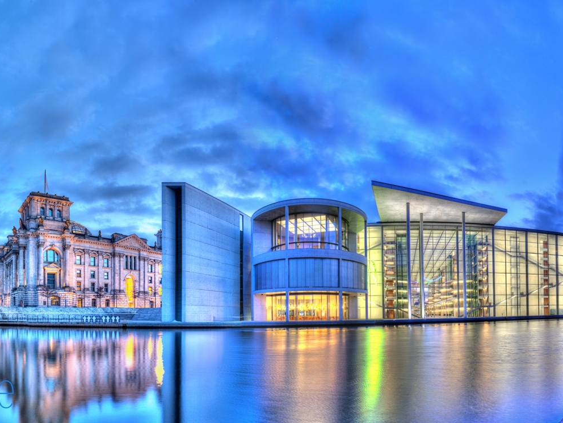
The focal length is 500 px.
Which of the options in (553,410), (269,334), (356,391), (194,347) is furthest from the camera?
(269,334)

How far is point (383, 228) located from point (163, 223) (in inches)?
1163

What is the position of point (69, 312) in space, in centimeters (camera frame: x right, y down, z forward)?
(-2412, 1160, 5822)

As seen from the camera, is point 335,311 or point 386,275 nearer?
point 335,311

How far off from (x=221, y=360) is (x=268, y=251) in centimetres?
3675

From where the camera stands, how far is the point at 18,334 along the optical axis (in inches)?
1219

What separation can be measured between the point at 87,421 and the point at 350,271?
42.0 m

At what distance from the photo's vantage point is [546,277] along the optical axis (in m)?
65.0

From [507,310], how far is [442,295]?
9611 millimetres

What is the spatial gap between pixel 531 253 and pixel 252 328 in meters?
44.3

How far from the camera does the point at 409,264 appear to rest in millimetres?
52111

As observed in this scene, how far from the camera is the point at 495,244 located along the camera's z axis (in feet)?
203

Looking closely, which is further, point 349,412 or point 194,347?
point 194,347

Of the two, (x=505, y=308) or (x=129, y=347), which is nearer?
(x=129, y=347)

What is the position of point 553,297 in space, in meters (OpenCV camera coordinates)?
(36.98, 11.63, 65.26)

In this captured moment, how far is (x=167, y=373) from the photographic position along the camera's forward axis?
1127 cm

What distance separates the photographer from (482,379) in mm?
9619

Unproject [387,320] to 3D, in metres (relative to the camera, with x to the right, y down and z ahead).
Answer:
(9.57, 9.81, 44.19)

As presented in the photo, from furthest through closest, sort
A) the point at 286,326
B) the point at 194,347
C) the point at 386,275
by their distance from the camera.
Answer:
the point at 386,275 > the point at 286,326 > the point at 194,347

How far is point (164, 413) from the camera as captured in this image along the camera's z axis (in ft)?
23.4

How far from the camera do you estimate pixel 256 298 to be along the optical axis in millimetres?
48764

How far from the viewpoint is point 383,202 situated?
5231cm

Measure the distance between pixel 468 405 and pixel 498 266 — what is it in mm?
59898
